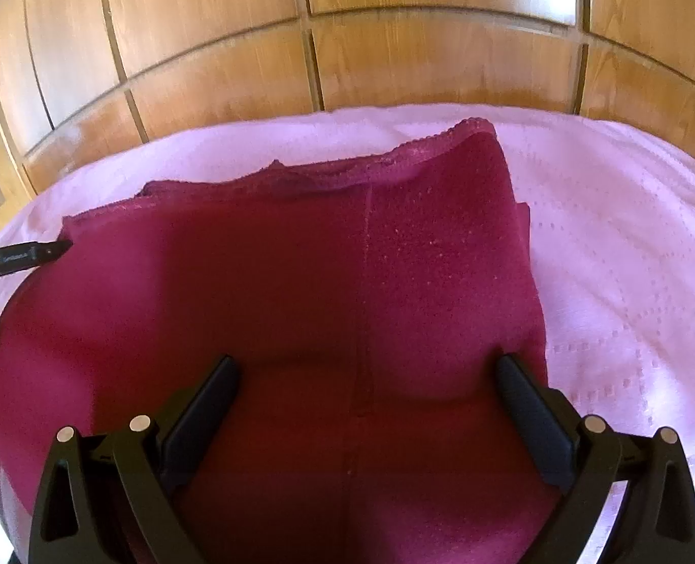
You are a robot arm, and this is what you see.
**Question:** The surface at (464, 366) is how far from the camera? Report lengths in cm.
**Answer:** Around 11.4 centimetres.

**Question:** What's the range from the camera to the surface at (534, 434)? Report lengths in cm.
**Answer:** It's roughly 7.7 centimetres from the lens.

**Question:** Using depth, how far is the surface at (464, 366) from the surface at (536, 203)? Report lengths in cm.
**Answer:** They're about 14.7 centimetres apart.

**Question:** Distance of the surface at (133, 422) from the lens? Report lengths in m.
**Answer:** The camera is 0.069 metres from the surface at (133, 422).

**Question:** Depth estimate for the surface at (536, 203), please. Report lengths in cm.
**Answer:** 19.0 centimetres, roughly.

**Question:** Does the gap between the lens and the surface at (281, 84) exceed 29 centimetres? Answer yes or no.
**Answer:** Yes.

